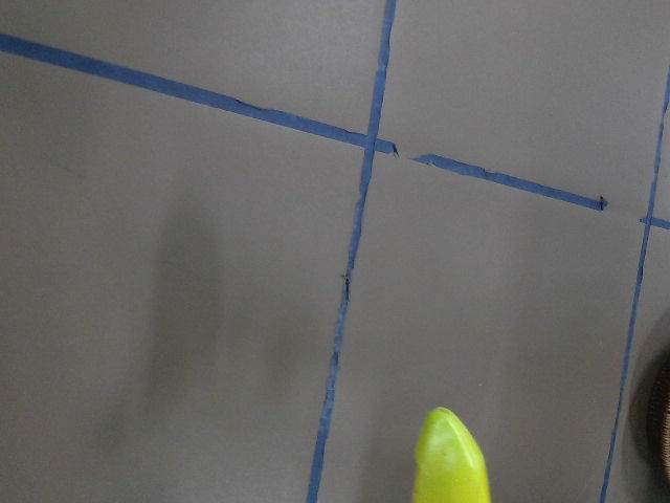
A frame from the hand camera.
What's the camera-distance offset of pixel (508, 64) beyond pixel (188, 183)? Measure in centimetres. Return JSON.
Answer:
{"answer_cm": 12.5}
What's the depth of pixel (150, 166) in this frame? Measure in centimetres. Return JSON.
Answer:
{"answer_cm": 31.4}
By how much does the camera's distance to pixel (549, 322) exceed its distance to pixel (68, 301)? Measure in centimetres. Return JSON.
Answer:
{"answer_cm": 20.8}
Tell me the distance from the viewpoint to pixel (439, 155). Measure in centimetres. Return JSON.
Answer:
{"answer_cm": 42.3}
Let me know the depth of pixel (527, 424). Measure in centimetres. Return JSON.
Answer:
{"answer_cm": 50.4}
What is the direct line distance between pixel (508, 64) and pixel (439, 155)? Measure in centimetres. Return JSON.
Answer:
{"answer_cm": 11.8}
